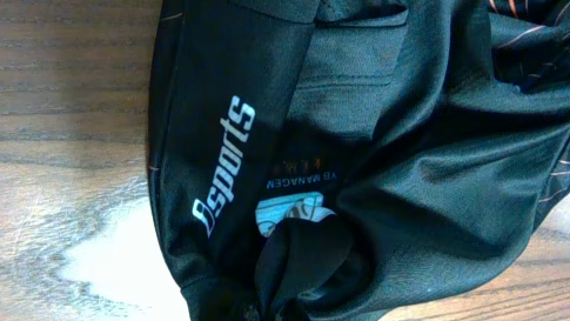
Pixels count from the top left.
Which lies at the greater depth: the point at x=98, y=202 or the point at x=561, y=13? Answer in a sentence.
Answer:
Seen from the camera, of the point at x=98, y=202 and the point at x=561, y=13 the further one is the point at x=561, y=13.
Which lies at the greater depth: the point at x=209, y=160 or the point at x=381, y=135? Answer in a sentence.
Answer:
Seen from the camera, of the point at x=209, y=160 and the point at x=381, y=135 the further one is the point at x=381, y=135.
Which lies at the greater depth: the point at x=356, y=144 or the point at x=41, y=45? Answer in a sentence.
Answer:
Seen from the camera, of the point at x=356, y=144 and the point at x=41, y=45 the further one is the point at x=356, y=144.
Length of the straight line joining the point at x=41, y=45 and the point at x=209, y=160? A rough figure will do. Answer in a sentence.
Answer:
The Euclidean distance from the point at x=41, y=45 to the point at x=209, y=160 measures 66 mm.
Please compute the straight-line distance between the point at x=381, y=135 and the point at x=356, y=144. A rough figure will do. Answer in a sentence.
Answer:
The real-world distance between the point at x=381, y=135 and the point at x=356, y=144 is approximately 12 mm.
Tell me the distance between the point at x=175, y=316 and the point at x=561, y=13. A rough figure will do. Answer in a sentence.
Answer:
The Euclidean distance from the point at x=175, y=316 to the point at x=561, y=13 measures 213 mm.
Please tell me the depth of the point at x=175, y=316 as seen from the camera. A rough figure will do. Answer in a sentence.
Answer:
Relative to the camera, the point at x=175, y=316 sits at a depth of 152 mm.
